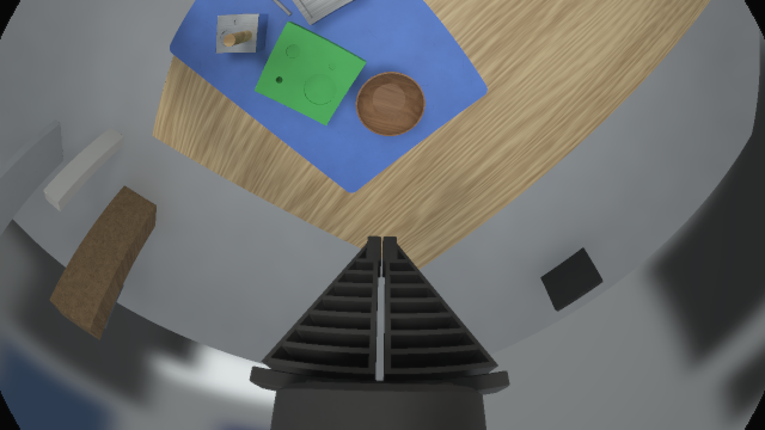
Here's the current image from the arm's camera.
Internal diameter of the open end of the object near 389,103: 3.7 inches
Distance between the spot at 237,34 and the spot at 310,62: 4.3 inches
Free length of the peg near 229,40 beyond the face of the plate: 2.1 inches
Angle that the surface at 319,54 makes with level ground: 0°
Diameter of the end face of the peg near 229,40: 0.6 inches
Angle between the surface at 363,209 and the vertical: 90°
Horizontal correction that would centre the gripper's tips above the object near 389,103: 1.6 inches
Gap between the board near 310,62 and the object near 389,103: 0.6 inches
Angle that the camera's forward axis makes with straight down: 43°
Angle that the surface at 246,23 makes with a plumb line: 90°
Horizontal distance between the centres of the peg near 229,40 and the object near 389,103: 8.7 inches
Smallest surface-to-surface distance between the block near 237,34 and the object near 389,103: 6.0 inches
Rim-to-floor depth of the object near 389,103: 1.2 inches
